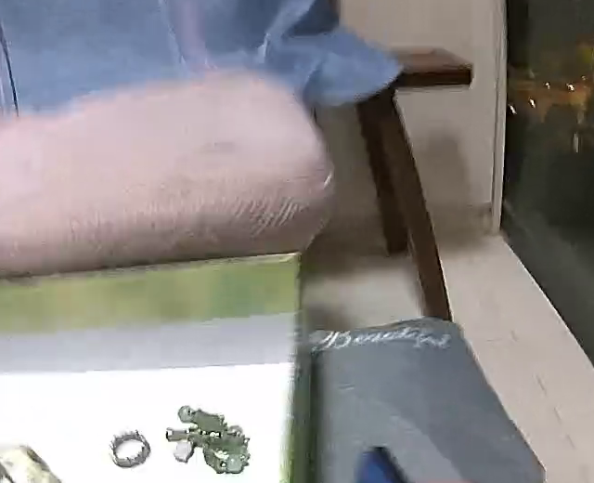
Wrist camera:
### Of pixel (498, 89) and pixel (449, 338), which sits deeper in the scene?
Pixel (498, 89)

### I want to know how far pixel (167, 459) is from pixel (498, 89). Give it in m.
Approx. 1.053 meters

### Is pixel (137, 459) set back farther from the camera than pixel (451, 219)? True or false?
False

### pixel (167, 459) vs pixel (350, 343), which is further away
Pixel (350, 343)

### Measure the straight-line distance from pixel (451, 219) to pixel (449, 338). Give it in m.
Approx. 0.924 meters

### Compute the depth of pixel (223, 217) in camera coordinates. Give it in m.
Approx. 0.379 meters

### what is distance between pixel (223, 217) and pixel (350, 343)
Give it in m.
Approx. 0.119 meters

